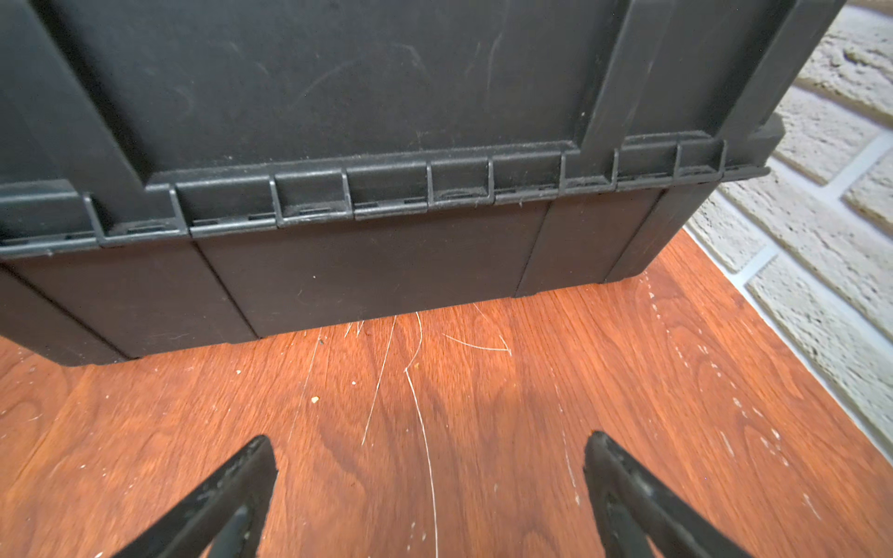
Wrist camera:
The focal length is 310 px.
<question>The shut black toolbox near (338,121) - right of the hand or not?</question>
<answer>no</answer>
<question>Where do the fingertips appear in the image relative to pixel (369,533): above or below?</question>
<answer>In the image, the fingertips are above pixel (369,533).</answer>
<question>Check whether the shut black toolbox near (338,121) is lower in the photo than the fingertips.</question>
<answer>No.</answer>
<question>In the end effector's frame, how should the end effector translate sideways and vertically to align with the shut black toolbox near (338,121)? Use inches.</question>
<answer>You'd move 1.3 in to the left and 3.3 in up.</answer>
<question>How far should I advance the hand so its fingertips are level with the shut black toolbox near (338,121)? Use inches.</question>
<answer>That'd be 2.2 in.</answer>
